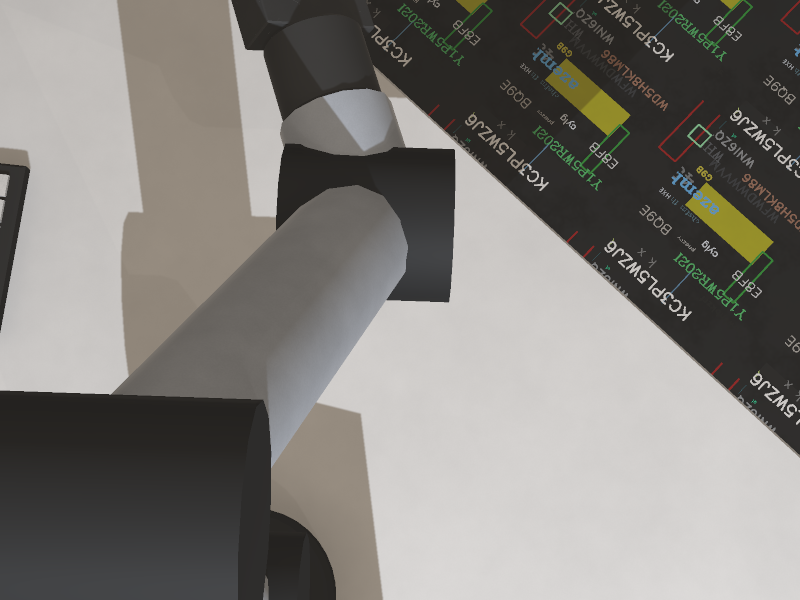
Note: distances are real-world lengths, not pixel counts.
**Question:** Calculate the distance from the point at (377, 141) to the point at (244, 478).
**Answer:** 12.5 inches.

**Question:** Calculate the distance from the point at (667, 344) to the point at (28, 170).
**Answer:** 19.1 inches.

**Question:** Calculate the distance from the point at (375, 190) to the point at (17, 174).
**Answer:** 13.3 inches.

